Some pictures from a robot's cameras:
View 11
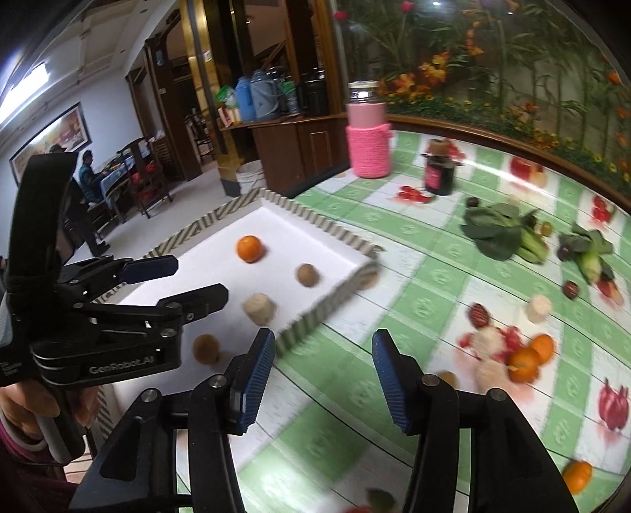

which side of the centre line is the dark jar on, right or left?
Right
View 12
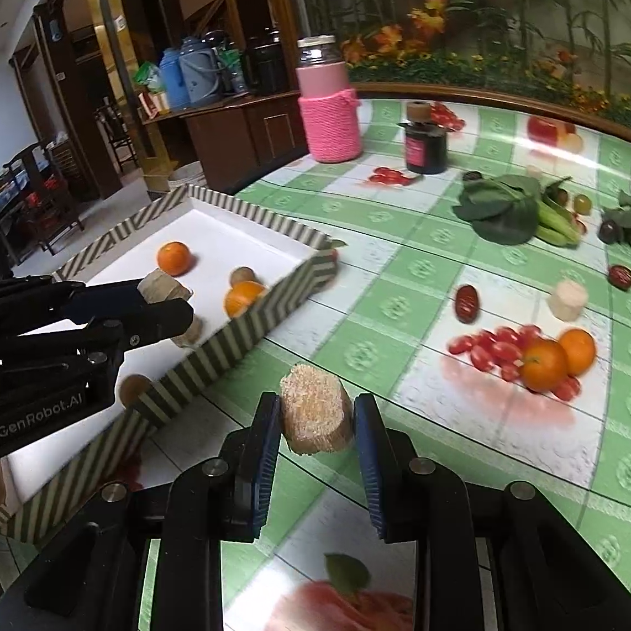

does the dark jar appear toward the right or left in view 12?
Right
